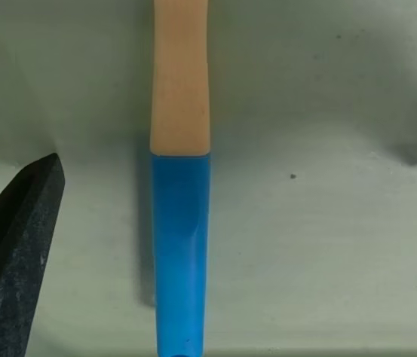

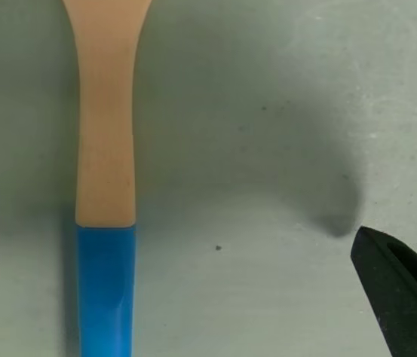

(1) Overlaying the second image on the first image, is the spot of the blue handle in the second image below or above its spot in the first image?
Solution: below
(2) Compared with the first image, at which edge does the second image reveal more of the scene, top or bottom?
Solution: top
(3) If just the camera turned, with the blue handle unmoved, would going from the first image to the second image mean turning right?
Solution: yes
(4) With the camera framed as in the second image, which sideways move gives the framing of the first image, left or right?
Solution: left
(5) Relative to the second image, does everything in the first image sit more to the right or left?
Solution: right
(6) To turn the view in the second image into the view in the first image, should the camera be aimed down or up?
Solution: down
